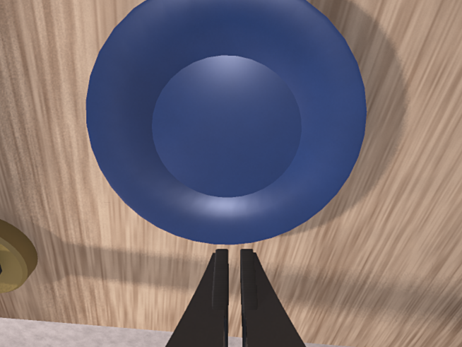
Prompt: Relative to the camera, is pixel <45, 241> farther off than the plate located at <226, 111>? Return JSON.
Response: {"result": true}

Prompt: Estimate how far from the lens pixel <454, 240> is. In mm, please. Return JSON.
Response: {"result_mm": 285}

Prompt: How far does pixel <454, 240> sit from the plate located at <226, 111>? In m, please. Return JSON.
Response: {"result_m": 0.266}

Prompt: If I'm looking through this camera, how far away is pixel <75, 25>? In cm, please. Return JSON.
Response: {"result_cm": 19.2}

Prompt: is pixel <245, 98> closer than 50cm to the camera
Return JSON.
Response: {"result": true}

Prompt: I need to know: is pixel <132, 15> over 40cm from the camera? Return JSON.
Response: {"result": false}

